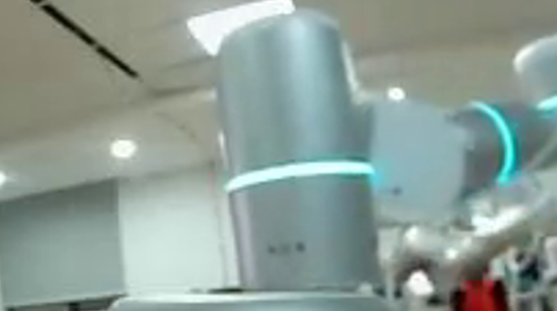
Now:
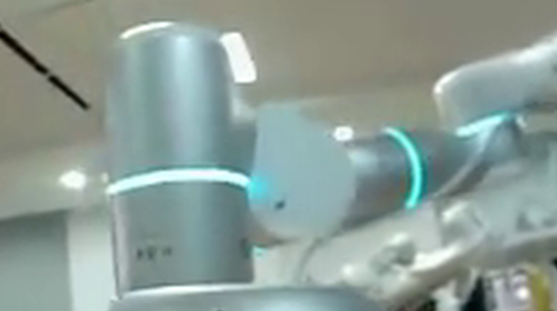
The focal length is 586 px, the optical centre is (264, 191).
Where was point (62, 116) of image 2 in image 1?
[111, 86]
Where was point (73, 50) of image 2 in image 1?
[120, 21]
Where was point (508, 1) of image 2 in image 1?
out of view
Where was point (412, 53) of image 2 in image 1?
[460, 12]
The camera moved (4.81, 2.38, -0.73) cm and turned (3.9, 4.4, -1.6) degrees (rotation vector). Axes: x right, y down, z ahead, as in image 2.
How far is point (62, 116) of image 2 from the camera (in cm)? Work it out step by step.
Match in image 1: (111, 86)
Lens distortion: too large to triangulate
Estimated depth ≈ 383.9 cm
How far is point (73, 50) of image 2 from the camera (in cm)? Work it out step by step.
Match in image 1: (120, 21)
Lens distortion: too large to triangulate
Estimated depth ≈ 306.7 cm
